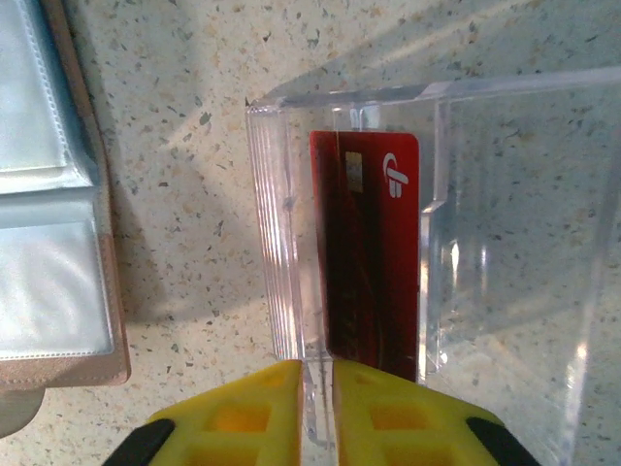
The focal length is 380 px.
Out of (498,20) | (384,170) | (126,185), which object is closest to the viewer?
(384,170)

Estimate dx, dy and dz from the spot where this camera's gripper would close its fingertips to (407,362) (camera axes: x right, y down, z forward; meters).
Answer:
(0.023, -0.002, 0.006)

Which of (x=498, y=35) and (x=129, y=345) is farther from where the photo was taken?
(x=129, y=345)

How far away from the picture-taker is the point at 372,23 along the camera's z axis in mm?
121

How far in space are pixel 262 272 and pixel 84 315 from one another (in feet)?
0.221

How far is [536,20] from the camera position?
0.388ft

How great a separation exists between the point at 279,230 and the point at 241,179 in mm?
24

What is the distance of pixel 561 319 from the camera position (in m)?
0.150

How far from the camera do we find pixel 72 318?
141 millimetres

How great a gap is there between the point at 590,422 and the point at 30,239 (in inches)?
9.45

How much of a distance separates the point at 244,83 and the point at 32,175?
7.9 cm

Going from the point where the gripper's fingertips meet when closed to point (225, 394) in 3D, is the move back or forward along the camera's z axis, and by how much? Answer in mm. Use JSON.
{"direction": "back", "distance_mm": 22}

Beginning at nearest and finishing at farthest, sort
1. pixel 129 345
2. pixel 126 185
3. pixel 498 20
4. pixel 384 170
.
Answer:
pixel 384 170 → pixel 498 20 → pixel 126 185 → pixel 129 345

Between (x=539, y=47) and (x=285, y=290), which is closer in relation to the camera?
(x=539, y=47)

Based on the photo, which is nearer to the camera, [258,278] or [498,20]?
[498,20]

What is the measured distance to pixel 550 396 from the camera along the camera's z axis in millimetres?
162

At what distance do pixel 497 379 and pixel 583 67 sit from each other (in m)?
0.122

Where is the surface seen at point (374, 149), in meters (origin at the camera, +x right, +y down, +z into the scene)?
(0.015, -0.021, 0.094)

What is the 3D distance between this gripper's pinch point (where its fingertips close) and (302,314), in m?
0.062

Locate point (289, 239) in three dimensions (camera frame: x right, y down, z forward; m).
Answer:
(-0.008, 0.001, 0.145)

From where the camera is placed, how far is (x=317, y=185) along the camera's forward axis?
0.405ft

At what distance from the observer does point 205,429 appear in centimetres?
6.2

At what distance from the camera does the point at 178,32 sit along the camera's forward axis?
0.125 metres

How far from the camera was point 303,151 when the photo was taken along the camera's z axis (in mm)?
134

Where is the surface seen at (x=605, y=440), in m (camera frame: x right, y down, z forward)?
(0.131, 0.091, 0.168)

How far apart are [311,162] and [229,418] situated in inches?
3.21

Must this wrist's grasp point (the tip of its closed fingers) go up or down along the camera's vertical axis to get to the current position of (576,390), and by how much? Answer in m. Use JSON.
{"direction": "down", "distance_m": 0.031}
